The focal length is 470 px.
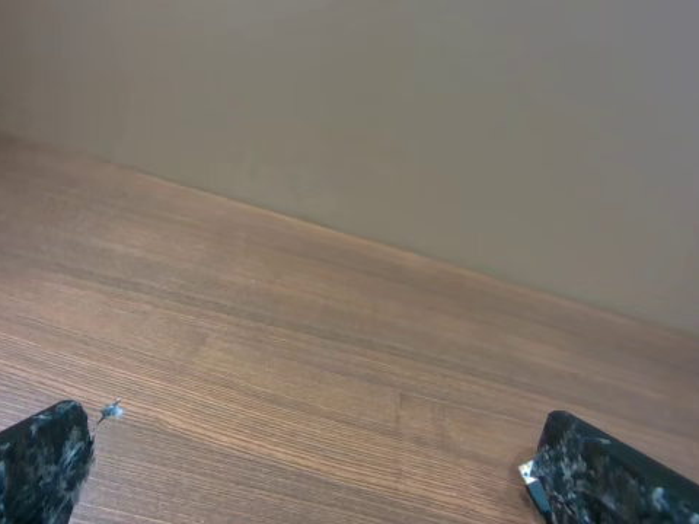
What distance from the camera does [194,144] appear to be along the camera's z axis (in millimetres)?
600

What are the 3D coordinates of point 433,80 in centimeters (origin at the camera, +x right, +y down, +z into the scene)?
(9.5, -20.8, 54.8)

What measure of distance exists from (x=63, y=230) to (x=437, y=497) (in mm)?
405

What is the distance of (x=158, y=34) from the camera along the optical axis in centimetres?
54.4

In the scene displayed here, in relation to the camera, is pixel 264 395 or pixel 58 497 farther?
pixel 264 395

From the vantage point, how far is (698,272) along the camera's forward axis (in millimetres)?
630

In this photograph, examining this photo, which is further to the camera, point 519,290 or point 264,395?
point 519,290

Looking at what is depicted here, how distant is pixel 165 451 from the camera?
0.276 metres

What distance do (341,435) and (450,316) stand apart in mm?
234

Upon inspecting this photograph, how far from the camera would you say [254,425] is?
1.029 ft

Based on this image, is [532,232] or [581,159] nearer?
[581,159]

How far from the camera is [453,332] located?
19.58 inches

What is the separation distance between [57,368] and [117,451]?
0.264 feet

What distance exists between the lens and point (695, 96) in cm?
53.6

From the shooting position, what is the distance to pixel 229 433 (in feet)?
0.993

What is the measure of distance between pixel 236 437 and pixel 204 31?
1.510ft

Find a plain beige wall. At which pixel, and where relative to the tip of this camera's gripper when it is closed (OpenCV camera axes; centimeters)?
[439,118], offset (11.2, -20.3, 47.1)

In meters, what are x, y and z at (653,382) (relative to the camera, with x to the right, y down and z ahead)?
(0.330, 0.131, 0.530)
